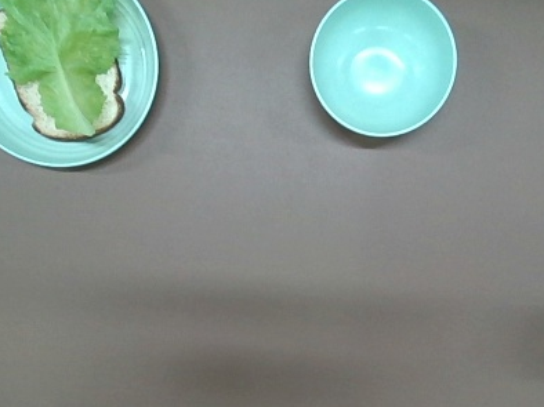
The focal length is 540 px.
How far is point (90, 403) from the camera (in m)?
0.586
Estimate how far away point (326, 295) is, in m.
0.572
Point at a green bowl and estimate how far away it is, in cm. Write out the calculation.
Location: (383, 47)
Opposite edges: (309, 60), (456, 60)
Size in the image = 456 - 309 = 147 px
Actual size ≈ 13.6 cm
Distance = focal length × actual size / size in the image = 540 × 13.6 / 147 = 50.0 cm
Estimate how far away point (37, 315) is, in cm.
57.2
